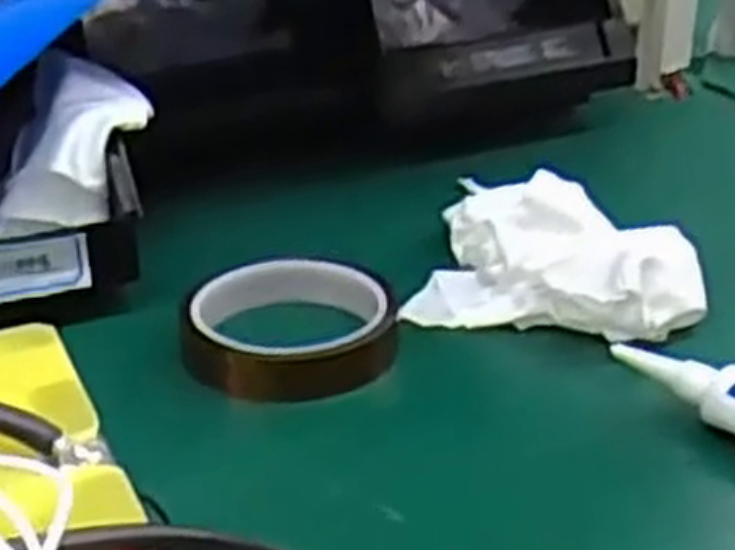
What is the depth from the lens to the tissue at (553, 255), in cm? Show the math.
Opposite edges: (415, 294), (707, 313)
True size parallel to the image plane ≈ 12.6 cm
Apparent size = sqrt((707 - 415)^2 + (313 - 294)^2) = 293 px
Focal length ≈ 1260 px
Depth = focal length * true size / apparent size = 1260 * 12.6 / 293 = 54.2 cm
